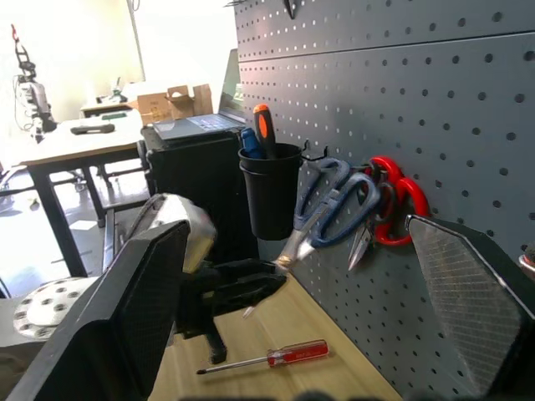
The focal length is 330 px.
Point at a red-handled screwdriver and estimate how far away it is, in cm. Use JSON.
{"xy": [311, 350], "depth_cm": 44.9}
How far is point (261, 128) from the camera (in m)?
0.419
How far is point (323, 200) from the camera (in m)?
0.289
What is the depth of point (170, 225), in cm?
9.8
